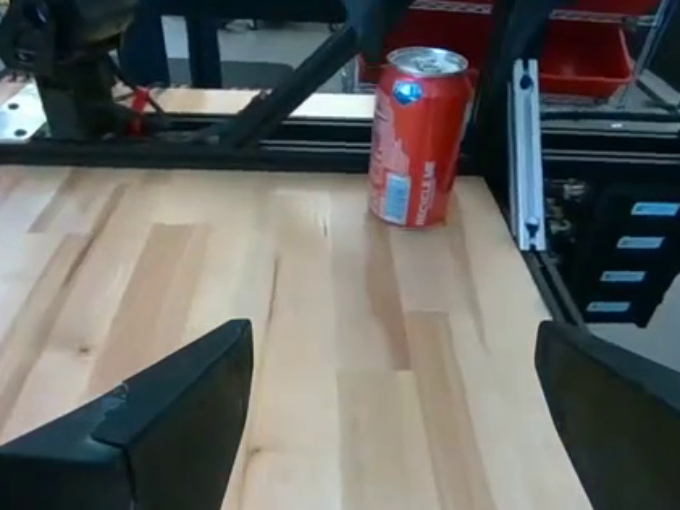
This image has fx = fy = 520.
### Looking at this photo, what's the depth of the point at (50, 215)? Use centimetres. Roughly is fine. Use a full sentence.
The distance from the camera to the point at (50, 215) is 40 cm.

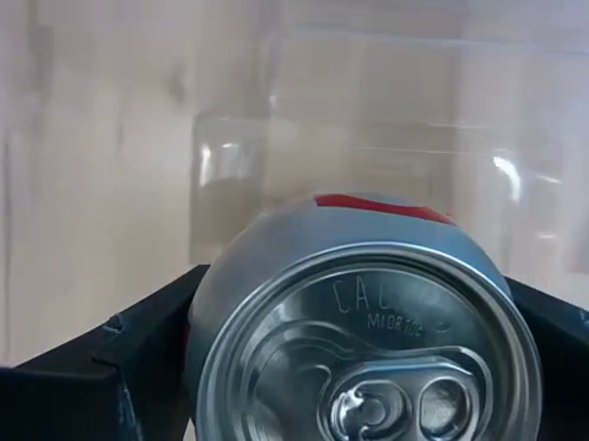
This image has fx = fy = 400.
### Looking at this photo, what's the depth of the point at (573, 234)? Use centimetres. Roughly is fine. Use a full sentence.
The distance from the camera to the point at (573, 234) is 23 cm.

